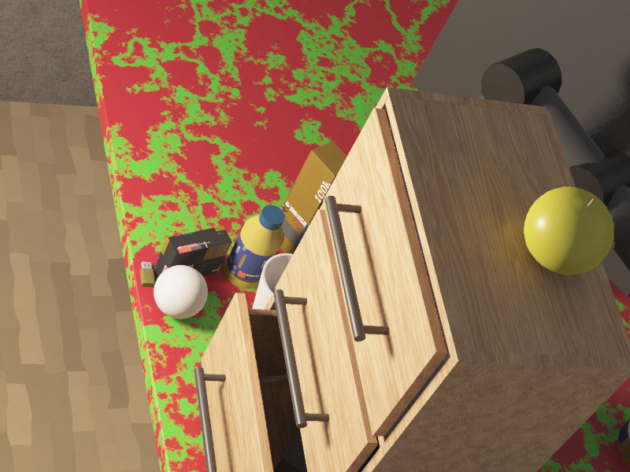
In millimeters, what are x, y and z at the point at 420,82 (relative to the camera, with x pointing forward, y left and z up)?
(1906, -151, 219)

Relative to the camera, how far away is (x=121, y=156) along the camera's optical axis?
1.811 metres

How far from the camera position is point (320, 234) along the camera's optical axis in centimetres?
141.4

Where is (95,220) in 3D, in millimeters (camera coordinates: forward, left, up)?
(2944, 482, 34)

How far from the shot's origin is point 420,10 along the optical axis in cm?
222.5

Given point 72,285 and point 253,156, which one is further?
point 72,285

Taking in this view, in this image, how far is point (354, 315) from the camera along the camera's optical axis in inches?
48.48

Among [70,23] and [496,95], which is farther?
[70,23]

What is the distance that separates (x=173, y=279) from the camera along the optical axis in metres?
1.636

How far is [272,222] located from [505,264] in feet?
1.636

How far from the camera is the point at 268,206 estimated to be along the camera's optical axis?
1675mm

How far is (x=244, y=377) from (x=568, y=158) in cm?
44.6

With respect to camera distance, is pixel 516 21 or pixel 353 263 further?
pixel 516 21

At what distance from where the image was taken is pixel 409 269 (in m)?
1.206

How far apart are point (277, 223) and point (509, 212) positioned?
0.462 meters

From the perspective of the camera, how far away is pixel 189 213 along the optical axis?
179.1 cm

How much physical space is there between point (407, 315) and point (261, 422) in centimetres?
30.1
